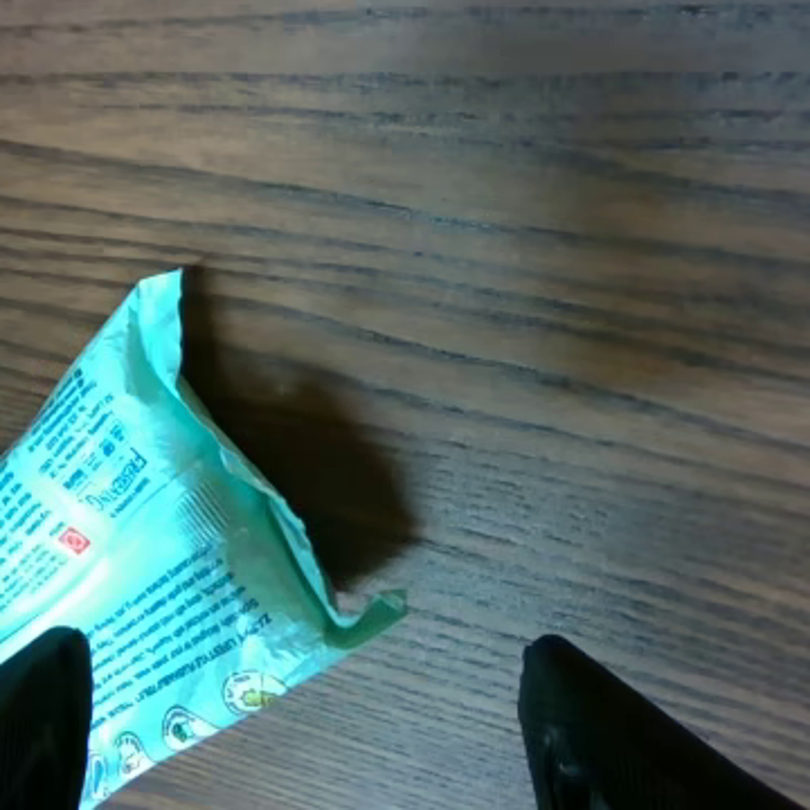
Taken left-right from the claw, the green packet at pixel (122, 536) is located 3.6 centimetres to the left.
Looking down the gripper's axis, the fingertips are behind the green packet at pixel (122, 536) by 4.2 centimetres.
